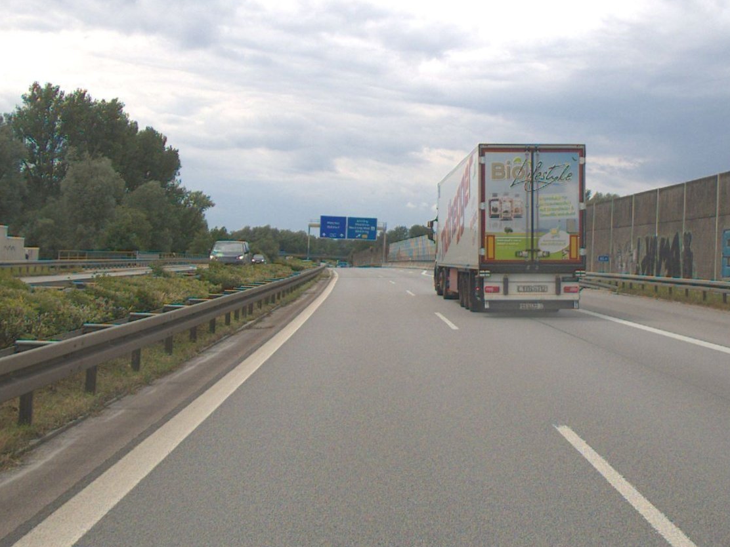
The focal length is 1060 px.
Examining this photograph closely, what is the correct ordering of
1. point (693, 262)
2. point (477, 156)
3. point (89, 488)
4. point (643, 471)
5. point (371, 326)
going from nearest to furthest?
1. point (89, 488)
2. point (643, 471)
3. point (371, 326)
4. point (477, 156)
5. point (693, 262)

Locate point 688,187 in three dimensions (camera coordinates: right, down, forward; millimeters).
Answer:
(12404, -3135, 40162)

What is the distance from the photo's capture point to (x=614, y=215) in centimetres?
5209

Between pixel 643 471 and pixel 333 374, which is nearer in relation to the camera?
pixel 643 471

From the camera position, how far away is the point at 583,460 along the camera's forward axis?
7790mm

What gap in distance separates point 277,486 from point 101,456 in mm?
1851

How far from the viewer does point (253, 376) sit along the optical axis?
1326cm

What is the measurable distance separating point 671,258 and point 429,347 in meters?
27.3

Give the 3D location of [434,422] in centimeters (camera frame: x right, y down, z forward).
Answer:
(65, 130, 975)

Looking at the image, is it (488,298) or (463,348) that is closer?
(463,348)

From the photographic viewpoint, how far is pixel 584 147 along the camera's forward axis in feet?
80.1

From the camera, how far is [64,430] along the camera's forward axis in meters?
9.19

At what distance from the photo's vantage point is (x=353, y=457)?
7998 mm

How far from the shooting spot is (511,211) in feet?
79.8

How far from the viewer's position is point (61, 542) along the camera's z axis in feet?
18.9

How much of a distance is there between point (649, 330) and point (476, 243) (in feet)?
21.8

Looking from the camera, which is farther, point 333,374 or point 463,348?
point 463,348

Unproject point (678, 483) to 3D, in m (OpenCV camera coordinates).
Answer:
(2.09, 1.33, 7.01)

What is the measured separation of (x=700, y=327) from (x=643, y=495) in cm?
1550

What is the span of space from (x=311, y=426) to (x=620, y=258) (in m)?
43.3

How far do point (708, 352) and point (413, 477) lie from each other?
1014 cm

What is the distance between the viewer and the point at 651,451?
821 cm

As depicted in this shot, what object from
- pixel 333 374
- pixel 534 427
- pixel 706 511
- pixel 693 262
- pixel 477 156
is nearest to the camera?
pixel 706 511
